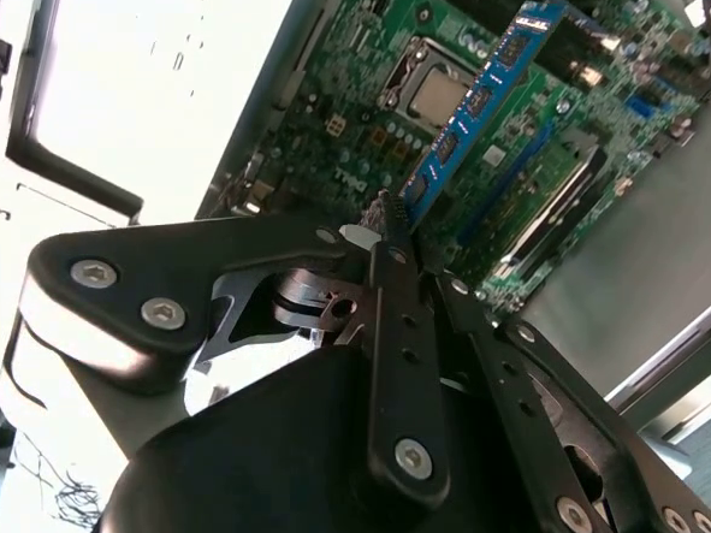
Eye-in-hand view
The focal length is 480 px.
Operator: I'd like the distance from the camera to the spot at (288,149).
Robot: It's 0.348 meters away.
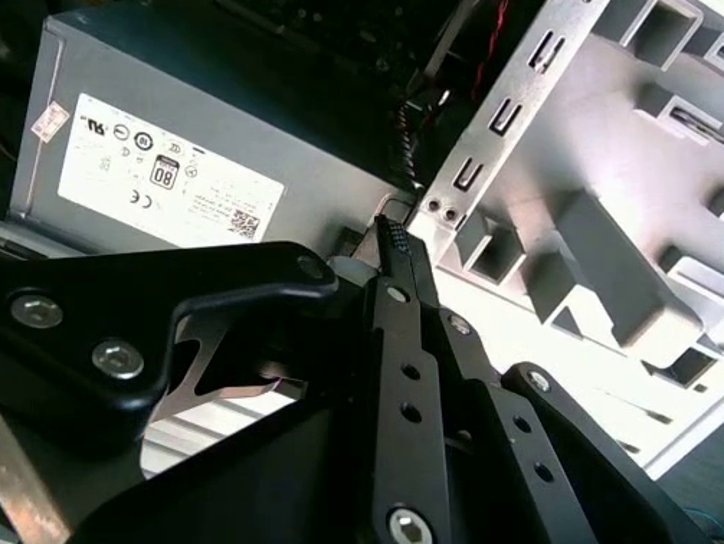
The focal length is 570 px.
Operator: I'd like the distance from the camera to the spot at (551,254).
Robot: It's 0.395 meters away.
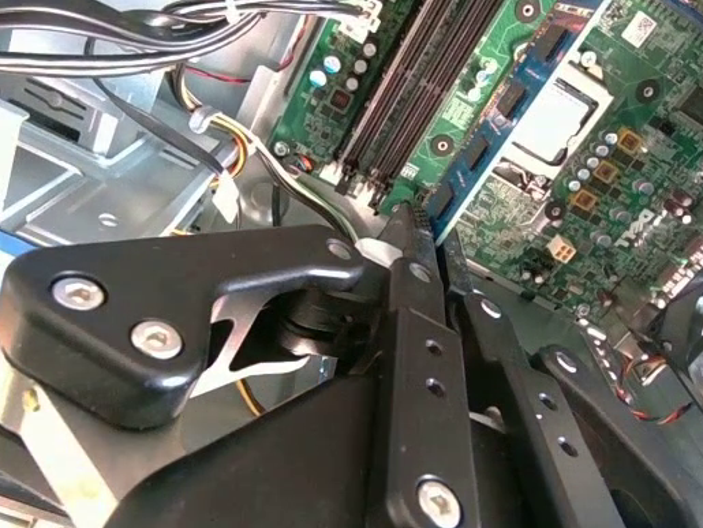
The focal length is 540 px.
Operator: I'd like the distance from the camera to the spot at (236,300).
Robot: It's 0.095 meters away.
